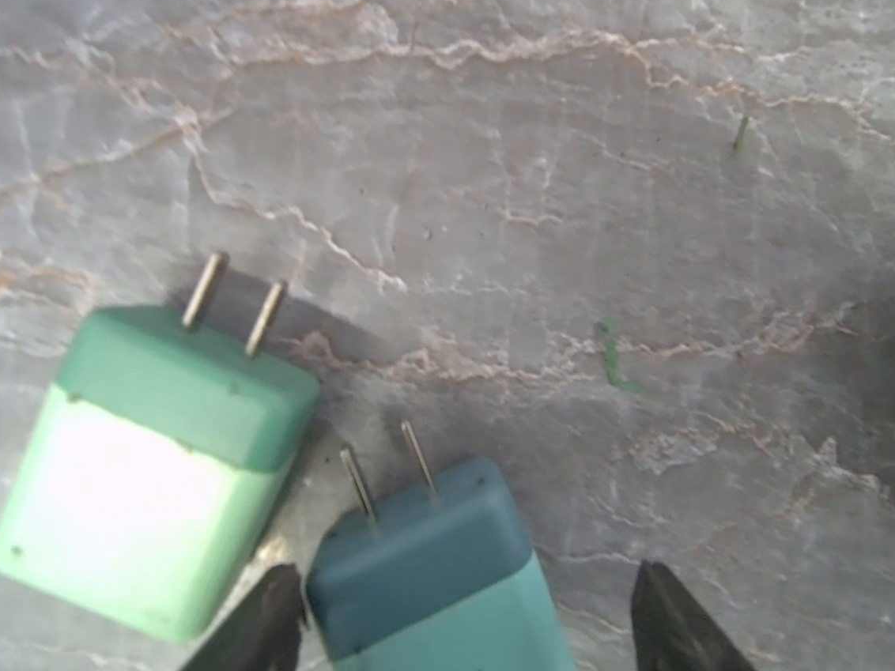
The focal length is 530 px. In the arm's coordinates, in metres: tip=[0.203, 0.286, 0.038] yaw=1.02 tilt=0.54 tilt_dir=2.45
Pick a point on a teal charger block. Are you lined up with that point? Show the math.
Teal charger block: pixel (441, 624)
Going straight down, the gripper lands at: (466, 600)
Error right in the picture ≈ -0.004 m
Error up in the picture ≈ -0.003 m
Picture right, in the arm's axes = (cos(yaw), sin(yaw)) = (cos(1.02), sin(1.02)) = (0.523, 0.852)
Picture up, in the arm's axes = (-sin(yaw), cos(yaw)) = (-0.852, 0.523)
Move = error right · picture right + error up · picture up = -0.004 · (0.523, 0.852) + (-0.003) · (-0.852, 0.523) = (0.000, -0.005) m
Goal = tip + move = (0.203, 0.286) + (0.000, -0.005) = (0.203, 0.281) m
Length of the move = √(0.000² + (-0.005)²) = 0.005 m
Lined up (within 0.02 m)? 0.005 < 0.02, so yes
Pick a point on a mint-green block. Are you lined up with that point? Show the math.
Mint-green block: pixel (145, 470)
Going straight down, the gripper lands at: (466, 600)
Error right in the picture ≈ -0.056 m
Error up in the picture ≈ 0.022 m
Picture right, in the arm's axes = (cos(yaw), sin(yaw)) = (cos(1.02), sin(1.02)) = (0.523, 0.852)
Picture up, in the arm's axes = (-sin(yaw), cos(yaw)) = (-0.852, 0.523)
Move = error right · picture right + error up · picture up = -0.056 · (0.523, 0.852) + 0.022 · (-0.852, 0.523) = (-0.048, -0.036) m
Goal = tip + move = (0.203, 0.286) + (-0.048, -0.036) = (0.155, 0.250) m
Length of the move = √((-0.048)² + (-0.036)²) = 0.060 m
Lined up (within 0.02 m)? 0.060 ≥ 0.02, so no
